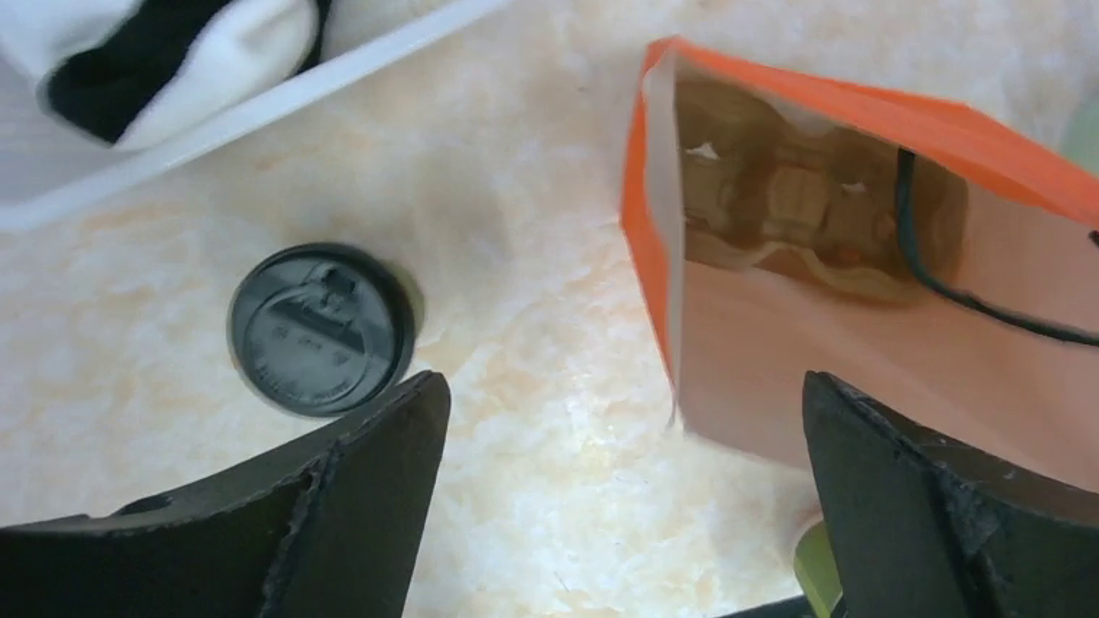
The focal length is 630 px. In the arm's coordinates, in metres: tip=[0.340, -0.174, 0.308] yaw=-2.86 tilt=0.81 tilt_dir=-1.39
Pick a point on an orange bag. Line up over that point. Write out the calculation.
Orange bag: at (811, 172)
Going straight down, the gripper lands at: (582, 301)
Error right in the picture ≈ 0.148 m
Error up in the picture ≈ 0.085 m
Picture right, in the arm's axes = (cos(yaw), sin(yaw)) = (cos(-2.86), sin(-2.86)) = (-0.961, -0.278)
Picture up, in the arm's axes = (-sin(yaw), cos(yaw)) = (0.278, -0.961)
Move = error right × picture right + error up × picture up = 0.148 × (-0.961, -0.278) + 0.085 × (0.278, -0.961) = (-0.119, -0.123) m
Target = tip + move = (0.340, -0.174) + (-0.119, -0.123) = (0.221, -0.297) m
Length of the move = √((-0.119)² + (-0.123)²) = 0.171 m
Already lined up (within 0.02 m)? 0.171 ≥ 0.02, so no
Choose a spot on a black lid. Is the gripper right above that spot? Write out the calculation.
Black lid: at (322, 313)
Going straight down, the gripper lands at: (582, 301)
Error right in the picture ≈ -0.131 m
Error up in the picture ≈ 0.003 m
Picture right, in the arm's axes = (cos(yaw), sin(yaw)) = (cos(-2.86), sin(-2.86)) = (-0.961, -0.278)
Picture up, in the arm's axes = (-sin(yaw), cos(yaw)) = (0.278, -0.961)
Move = error right × picture right + error up × picture up = -0.131 × (-0.961, -0.278) + 0.003 × (0.278, -0.961) = (0.127, 0.034) m
Target = tip + move = (0.340, -0.174) + (0.127, 0.034) = (0.467, -0.140) m
Length of the move = √(0.127² + 0.034²) = 0.131 m
Lined up (within 0.02 m)? 0.131 ≥ 0.02, so no
